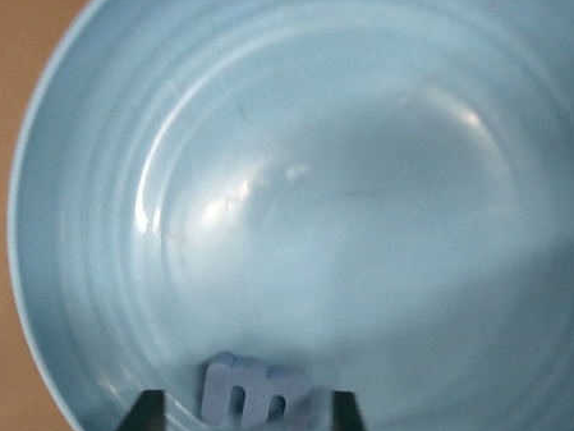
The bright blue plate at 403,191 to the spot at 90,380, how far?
Approximately 12.0 centimeters.
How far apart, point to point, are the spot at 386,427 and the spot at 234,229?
8.4 centimeters
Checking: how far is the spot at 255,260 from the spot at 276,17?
The distance is about 7.7 centimeters.
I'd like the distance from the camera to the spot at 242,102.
16.2 centimeters or so.
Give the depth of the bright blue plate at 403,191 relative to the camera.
The depth is 15.9 centimeters.
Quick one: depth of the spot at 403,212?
15.9 centimeters or so.
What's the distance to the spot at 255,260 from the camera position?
About 16.5 centimeters from the camera.
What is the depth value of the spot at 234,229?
Depth: 16.5 centimeters.
